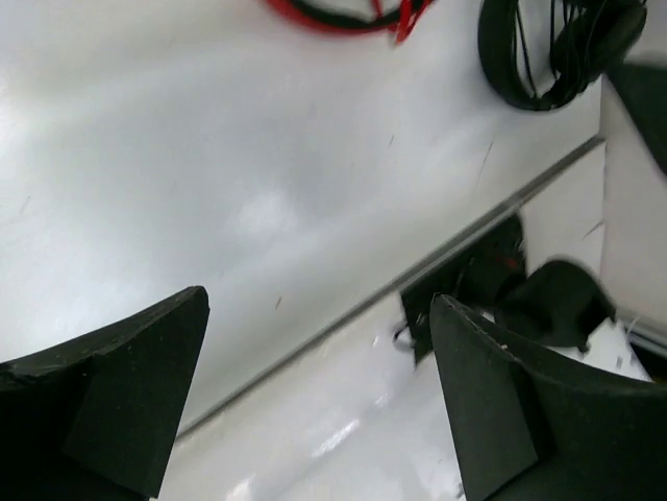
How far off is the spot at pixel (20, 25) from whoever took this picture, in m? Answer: 0.222m
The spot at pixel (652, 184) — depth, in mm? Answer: 559mm
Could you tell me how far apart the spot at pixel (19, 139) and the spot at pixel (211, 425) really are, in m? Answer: 0.265m
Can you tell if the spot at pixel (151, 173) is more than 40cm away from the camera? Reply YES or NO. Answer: NO
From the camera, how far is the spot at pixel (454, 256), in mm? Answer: 471mm
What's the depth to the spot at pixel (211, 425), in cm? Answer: 36.4cm
